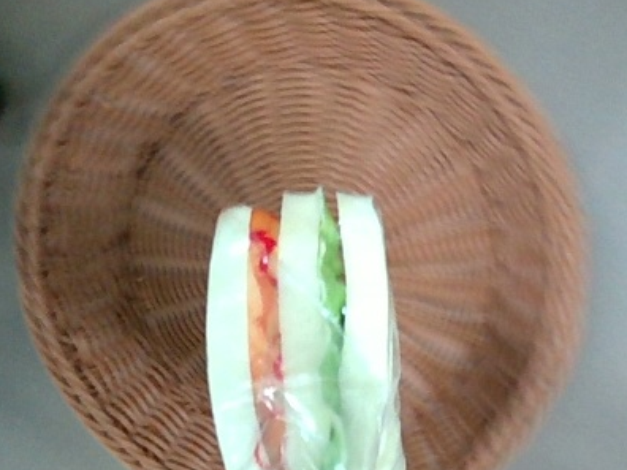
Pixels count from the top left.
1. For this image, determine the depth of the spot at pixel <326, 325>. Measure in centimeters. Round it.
Around 14 centimeters
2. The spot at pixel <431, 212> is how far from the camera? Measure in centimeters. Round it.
Around 33 centimeters
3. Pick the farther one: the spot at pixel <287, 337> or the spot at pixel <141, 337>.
The spot at pixel <141, 337>
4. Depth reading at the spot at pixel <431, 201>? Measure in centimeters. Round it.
Around 33 centimeters
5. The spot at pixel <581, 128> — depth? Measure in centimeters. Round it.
Around 32 centimeters
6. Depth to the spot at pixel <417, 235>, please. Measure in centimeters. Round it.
Around 33 centimeters
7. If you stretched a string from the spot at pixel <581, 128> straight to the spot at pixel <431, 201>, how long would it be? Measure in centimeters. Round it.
Around 9 centimeters
